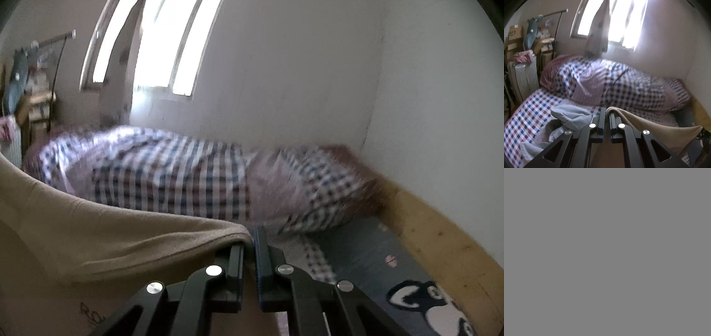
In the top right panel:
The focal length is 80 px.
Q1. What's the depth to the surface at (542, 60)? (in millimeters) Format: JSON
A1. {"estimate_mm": 791}

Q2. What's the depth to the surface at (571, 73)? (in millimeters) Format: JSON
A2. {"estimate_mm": 619}

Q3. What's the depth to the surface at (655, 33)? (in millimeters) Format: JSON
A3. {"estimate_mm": 723}

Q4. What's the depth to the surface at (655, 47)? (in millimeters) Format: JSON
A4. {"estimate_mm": 822}

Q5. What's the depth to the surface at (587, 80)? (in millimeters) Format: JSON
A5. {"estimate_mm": 619}

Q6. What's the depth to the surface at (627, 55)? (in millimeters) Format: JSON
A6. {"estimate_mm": 959}

